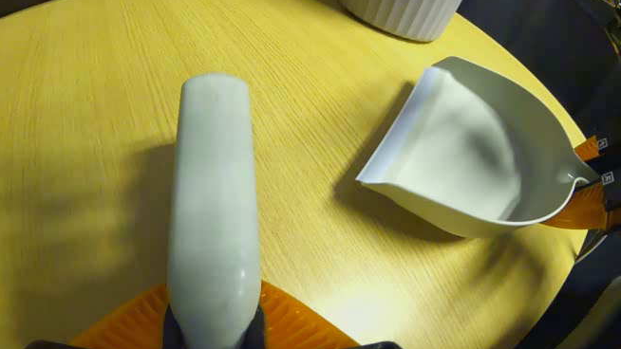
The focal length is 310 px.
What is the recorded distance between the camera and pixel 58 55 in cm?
21.2

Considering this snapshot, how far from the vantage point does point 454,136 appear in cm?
30.5

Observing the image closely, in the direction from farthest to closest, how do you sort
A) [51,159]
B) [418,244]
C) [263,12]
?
[263,12]
[418,244]
[51,159]

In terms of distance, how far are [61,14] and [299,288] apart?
44.9 cm

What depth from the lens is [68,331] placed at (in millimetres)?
125

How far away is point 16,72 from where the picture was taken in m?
0.185

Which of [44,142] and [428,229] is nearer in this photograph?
[44,142]

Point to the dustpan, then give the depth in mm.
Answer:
(461, 155), 294 mm

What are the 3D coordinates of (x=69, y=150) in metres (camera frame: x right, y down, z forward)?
(-0.180, -0.018, 0.176)

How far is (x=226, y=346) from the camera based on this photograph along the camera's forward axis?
0.304ft

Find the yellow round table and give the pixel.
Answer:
(31, 158)

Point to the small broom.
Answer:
[214, 205]

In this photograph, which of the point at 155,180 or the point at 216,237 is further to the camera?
the point at 155,180

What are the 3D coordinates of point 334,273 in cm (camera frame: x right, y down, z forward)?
(2.1, 7.7, 20.1)

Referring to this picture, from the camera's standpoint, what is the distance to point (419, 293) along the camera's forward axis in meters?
0.214

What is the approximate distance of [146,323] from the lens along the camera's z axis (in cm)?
8.9

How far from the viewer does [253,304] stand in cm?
10.6

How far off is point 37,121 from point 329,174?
0.833 feet

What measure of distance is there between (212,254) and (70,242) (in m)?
0.130

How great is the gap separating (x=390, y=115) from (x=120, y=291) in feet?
0.942
